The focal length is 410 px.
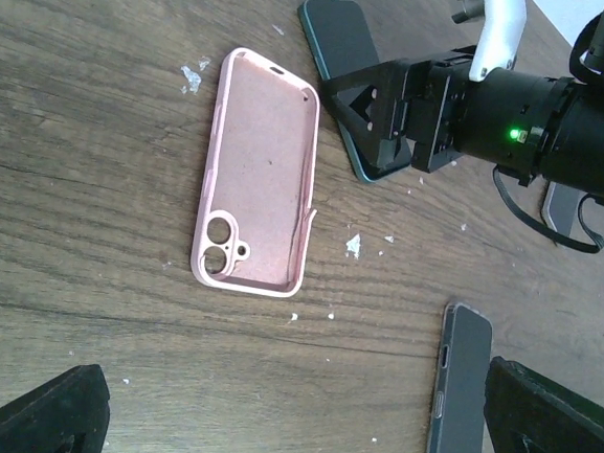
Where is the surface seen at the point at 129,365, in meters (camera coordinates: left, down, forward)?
(0.088, 0.071, 0.204)

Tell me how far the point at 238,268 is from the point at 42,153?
11.9 cm

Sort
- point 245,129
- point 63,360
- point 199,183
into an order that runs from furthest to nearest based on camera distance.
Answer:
point 245,129, point 199,183, point 63,360

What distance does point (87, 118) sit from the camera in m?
0.207

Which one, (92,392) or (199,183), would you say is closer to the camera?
(92,392)

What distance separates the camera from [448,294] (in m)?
0.387

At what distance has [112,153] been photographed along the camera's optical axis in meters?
0.213

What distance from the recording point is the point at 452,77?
24.1 cm

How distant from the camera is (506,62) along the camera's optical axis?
25.7 centimetres

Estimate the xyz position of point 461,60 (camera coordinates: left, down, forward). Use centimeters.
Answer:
(-9.9, -10.3, 25.8)

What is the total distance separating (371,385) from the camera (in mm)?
308

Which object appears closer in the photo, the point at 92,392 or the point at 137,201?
the point at 92,392

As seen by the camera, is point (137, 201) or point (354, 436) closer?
point (137, 201)

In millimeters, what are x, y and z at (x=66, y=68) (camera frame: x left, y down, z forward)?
(119, -80, 204)

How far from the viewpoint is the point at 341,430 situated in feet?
0.933

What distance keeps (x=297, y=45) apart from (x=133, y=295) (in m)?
0.213

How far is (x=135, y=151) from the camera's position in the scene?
221 mm

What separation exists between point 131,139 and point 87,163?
2.7cm

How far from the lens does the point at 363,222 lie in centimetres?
32.6

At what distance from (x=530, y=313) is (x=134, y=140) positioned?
18.60 inches

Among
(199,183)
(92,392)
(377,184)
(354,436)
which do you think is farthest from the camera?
(377,184)

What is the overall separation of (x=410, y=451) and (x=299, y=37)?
1.103 ft

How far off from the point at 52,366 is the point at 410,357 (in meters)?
0.263
